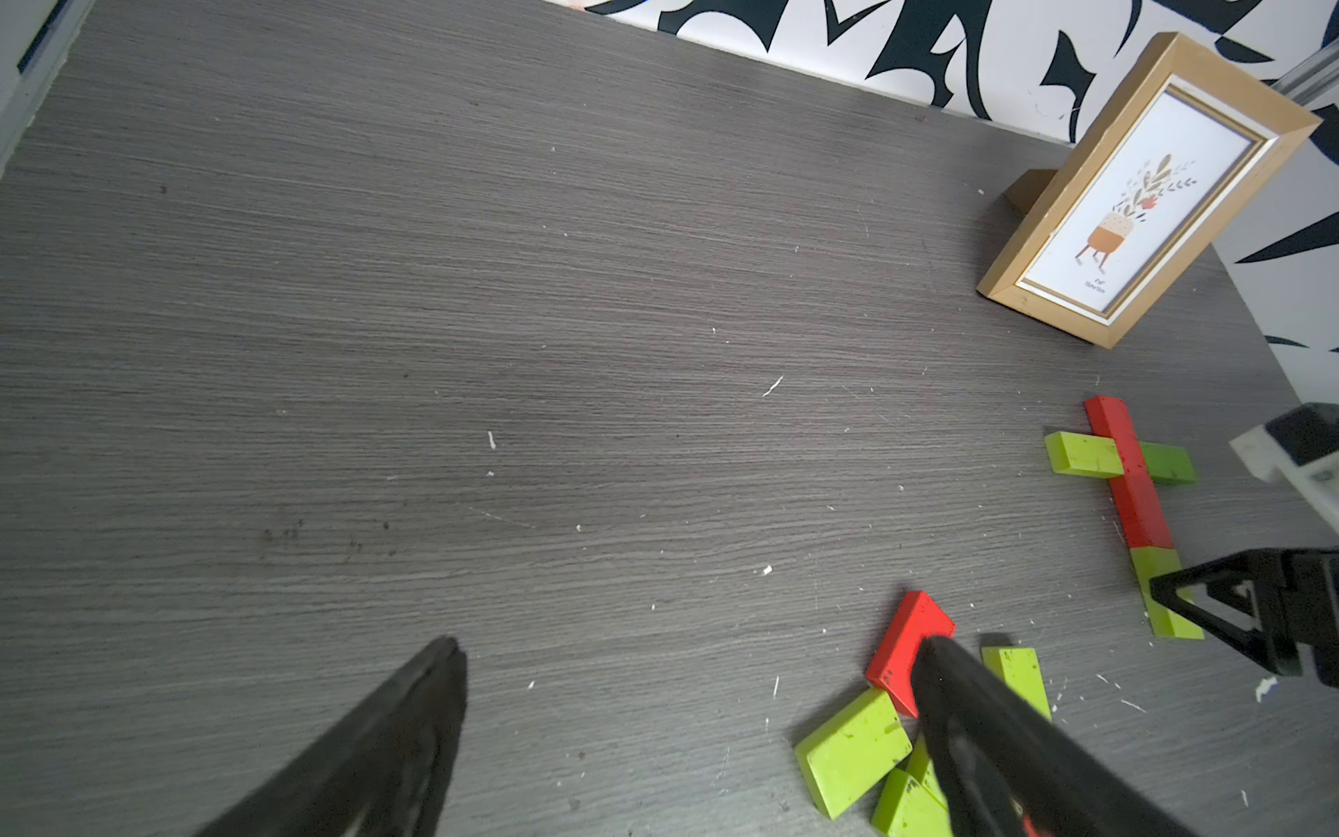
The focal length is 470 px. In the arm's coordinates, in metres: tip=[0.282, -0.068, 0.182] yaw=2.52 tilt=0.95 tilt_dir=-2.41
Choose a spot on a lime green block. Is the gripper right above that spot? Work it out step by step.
Lime green block: pixel (858, 745)
Going straight down, the gripper lands at: (590, 650)
Error right in the image ~ 0.141 m
Error up in the image ~ -0.043 m
Image right, in the arm's axes = (cos(yaw), sin(yaw)) = (cos(2.52), sin(2.52)) = (-0.813, 0.582)
Image up, in the arm's axes = (-sin(yaw), cos(yaw)) = (-0.582, -0.813)
Move = error right * image right + error up * image up = 0.141 * (-0.813, 0.582) + (-0.043) * (-0.582, -0.813) = (-0.090, 0.117) m
New position = tip + move = (0.282, -0.068) + (-0.090, 0.117) = (0.192, 0.049) m
Distance to move = sqrt((-0.090)**2 + 0.117**2) = 0.148 m
Lined up (within 0.02 m)? 0.148 >= 0.02, so no
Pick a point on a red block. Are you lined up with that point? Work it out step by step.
Red block: pixel (918, 620)
Going straight down, the gripper lands at: (590, 650)
Error right in the image ~ 0.193 m
Error up in the image ~ 0.014 m
Image right, in the arm's axes = (cos(yaw), sin(yaw)) = (cos(2.52), sin(2.52)) = (-0.813, 0.582)
Image up, in the arm's axes = (-sin(yaw), cos(yaw)) = (-0.582, -0.813)
Move = error right * image right + error up * image up = 0.193 * (-0.813, 0.582) + 0.014 * (-0.582, -0.813) = (-0.165, 0.101) m
New position = tip + move = (0.282, -0.068) + (-0.165, 0.101) = (0.117, 0.033) m
Distance to move = sqrt((-0.165)**2 + 0.101**2) = 0.193 m
Lined up (within 0.02 m)? 0.193 >= 0.02, so no
